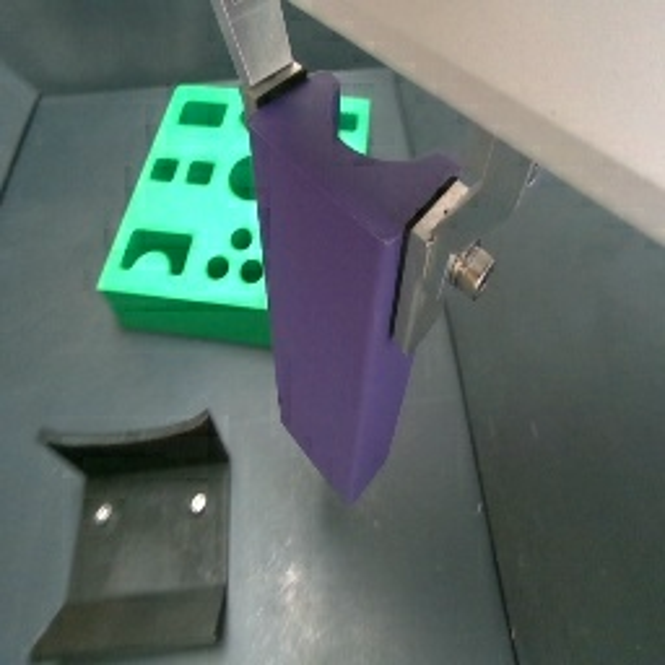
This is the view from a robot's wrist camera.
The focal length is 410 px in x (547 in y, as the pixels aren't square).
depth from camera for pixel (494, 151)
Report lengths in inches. 3.7 inches
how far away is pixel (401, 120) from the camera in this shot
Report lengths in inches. 20.5 inches
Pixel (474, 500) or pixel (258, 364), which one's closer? pixel (474, 500)
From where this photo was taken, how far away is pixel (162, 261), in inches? 14.6 inches
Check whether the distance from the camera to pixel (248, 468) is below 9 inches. nope
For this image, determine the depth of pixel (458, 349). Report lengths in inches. 14.7 inches
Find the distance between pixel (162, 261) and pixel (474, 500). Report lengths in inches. 12.3 inches
